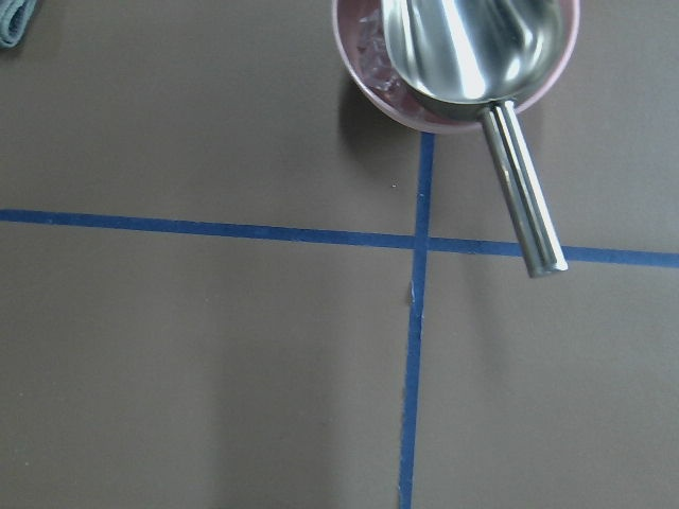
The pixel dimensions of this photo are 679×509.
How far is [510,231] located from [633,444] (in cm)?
17.2

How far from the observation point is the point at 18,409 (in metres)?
0.376

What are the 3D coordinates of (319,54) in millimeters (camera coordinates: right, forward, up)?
(-16, 374, 151)

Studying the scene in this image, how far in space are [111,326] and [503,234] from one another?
302 millimetres

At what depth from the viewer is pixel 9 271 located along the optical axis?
38.2cm

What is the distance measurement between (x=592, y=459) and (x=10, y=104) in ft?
1.694

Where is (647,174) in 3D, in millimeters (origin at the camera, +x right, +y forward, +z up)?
(221, 353, 57)

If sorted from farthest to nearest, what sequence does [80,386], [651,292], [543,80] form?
[80,386] → [651,292] → [543,80]

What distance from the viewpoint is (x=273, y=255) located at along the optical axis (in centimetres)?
36.8

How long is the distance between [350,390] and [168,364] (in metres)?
0.139

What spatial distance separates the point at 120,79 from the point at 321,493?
35.1 cm

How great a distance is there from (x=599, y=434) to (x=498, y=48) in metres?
0.271

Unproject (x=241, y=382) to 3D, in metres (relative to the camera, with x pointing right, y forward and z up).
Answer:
(-0.074, 0.365, -0.096)

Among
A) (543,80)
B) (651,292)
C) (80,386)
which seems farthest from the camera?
(80,386)

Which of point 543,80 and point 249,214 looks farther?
point 249,214

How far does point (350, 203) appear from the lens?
36.6cm

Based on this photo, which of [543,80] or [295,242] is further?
[295,242]

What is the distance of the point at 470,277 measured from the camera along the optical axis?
14.08 inches

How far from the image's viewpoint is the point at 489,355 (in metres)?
0.354

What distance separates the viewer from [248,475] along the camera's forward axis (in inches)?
14.21

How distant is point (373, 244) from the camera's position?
364mm

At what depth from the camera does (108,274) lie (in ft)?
1.235
